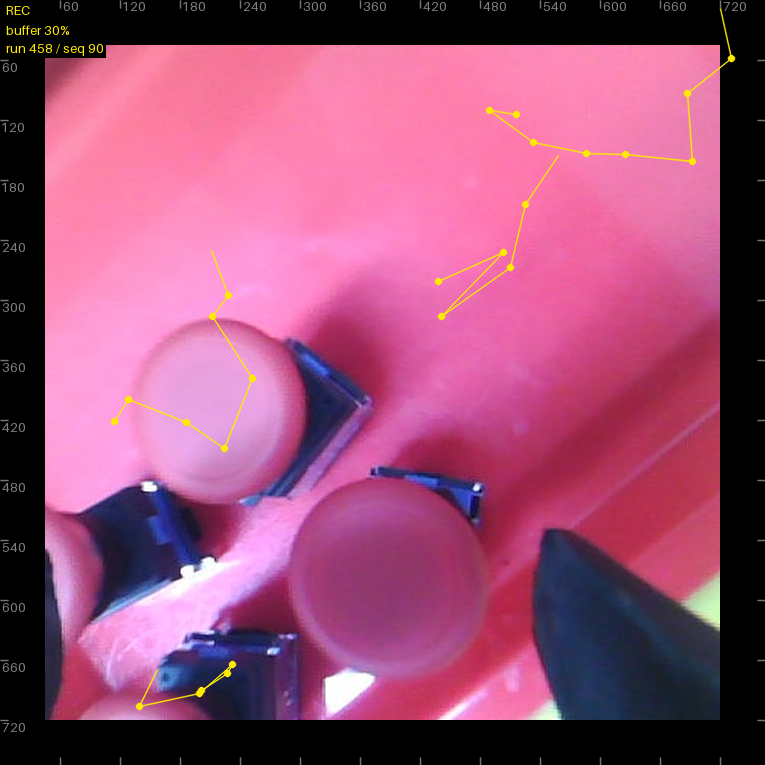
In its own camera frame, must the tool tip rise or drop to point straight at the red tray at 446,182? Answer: It has to go up to point at the red tray at 446,182.
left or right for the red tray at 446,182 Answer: Hmm, right.
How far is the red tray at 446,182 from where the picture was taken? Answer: Its depth is about 226 millimetres.
